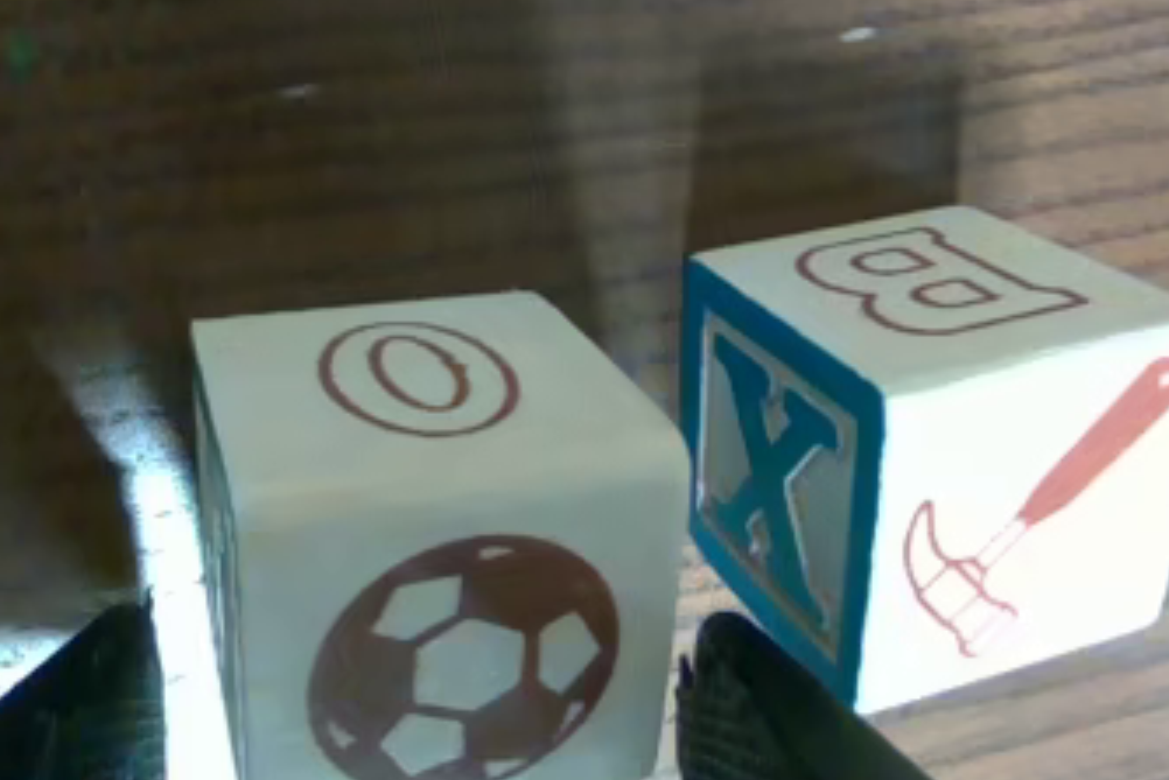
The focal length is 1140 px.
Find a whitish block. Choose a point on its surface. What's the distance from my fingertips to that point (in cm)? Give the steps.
Where the fingertips would meet: pixel (412, 671), depth ≈ 9.5 cm
Whitish block: pixel (943, 383), depth ≈ 7.9 cm
Forward = object depth − fingertip depth = 7.9 − 9.5 = -1.6 cm
Right of the fingertips ≈ 3.7 cm
Down from the fingertips ≈ -2.6 cm
Distance = √(forward² + right² + down²) = √((-1.6)² + 3.7² + (-2.6)²) = 4.8 cm
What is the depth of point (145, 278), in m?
0.09
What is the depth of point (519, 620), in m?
0.08
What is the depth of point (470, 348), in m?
0.09
